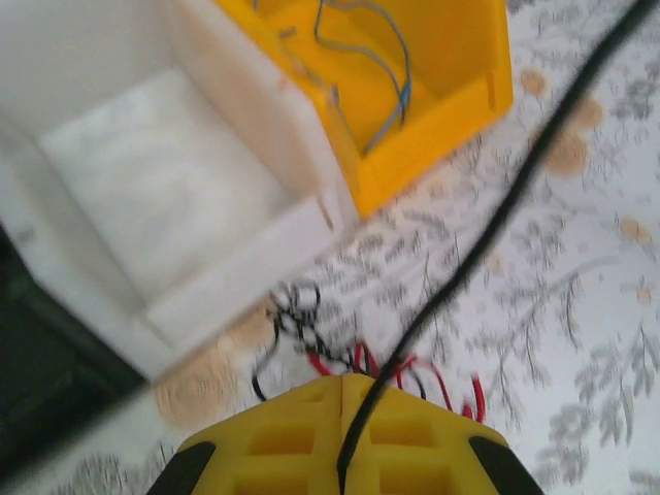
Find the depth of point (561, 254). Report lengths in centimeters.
Roughly 23.4 cm.

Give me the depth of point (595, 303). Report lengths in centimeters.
It's about 22.5 cm away.

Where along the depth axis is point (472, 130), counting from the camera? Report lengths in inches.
8.8 in or so.

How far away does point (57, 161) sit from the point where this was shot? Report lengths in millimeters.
233 mm.

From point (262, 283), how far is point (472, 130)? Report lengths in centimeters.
roughly 14.3 cm

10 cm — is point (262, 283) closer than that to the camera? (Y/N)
N

